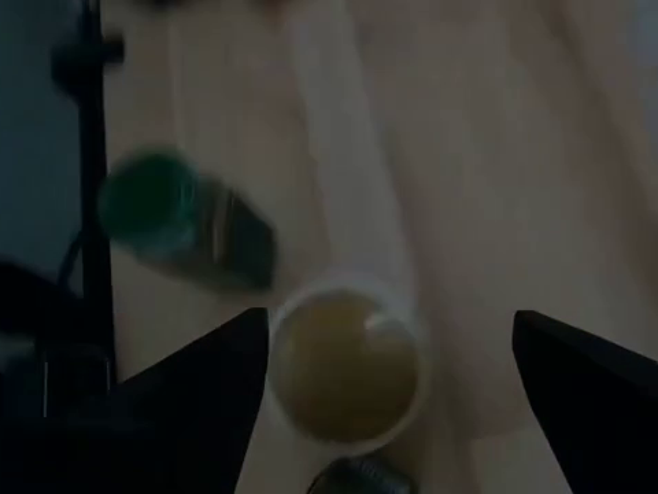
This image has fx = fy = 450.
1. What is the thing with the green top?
It is a small jar, like a spice jar.
2. Depth reading at the point located at (346, 369)? (Unit: mm)
The depth is 146 millimeters.
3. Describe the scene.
A dim, blurry view looks down on a pale wooden surface. A round, pale-rimmed cup or bowl with something yellowish-brown inside sits near a small green-topped jar. Dark gripper fingers show at the lower left and right, and a dark object is partly visible at the bottom edge.
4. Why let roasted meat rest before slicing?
Resting helps the meat keep more of its juices when it is cut.
5. Depth to the lid located at (147, 201), please. (Unit: mm)
Looks like 190 millimeters.
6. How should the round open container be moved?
Keep it upright and move slowly.
